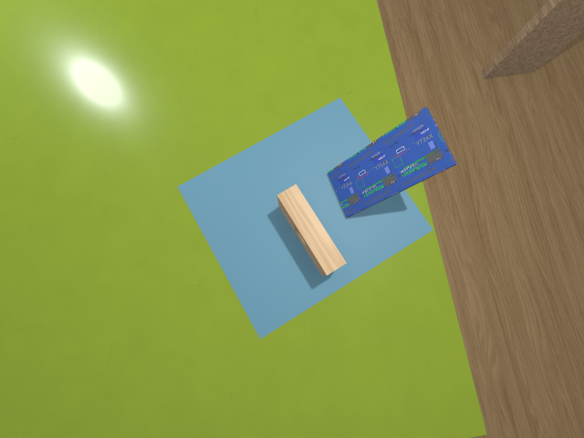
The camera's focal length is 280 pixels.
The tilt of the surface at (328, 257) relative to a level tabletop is 0 degrees.
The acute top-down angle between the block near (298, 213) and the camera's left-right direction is 59 degrees.
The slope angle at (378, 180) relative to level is 46 degrees.
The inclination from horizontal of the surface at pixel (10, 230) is 0 degrees.
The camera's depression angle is 79 degrees.
